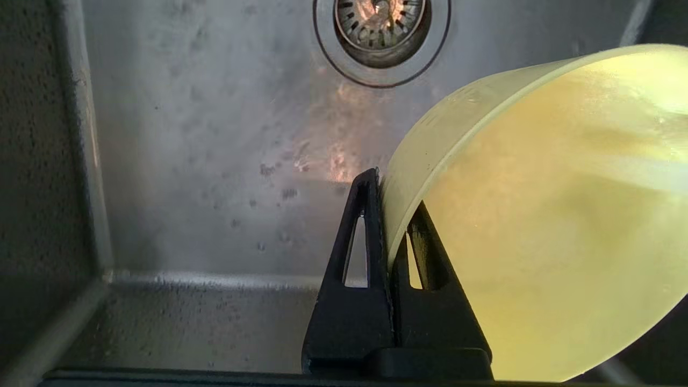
Which of the two, pixel (334, 81) or pixel (519, 260), is further from the camera? Tell me briefly.
Pixel (334, 81), I'd say.
Estimate depth: pixel (247, 102). Answer in a sentence.
I'd estimate 30 centimeters.
Less than 10 centimeters from the camera: is that where pixel (665, 26) is? (Y/N)
N.
How far into the scene is pixel (246, 316), counting from the camera? Tell me briefly.
33 centimeters or so.
Relative to pixel (71, 52), how far back does pixel (281, 310) sit? Tell me briefly.
By about 7 centimeters.
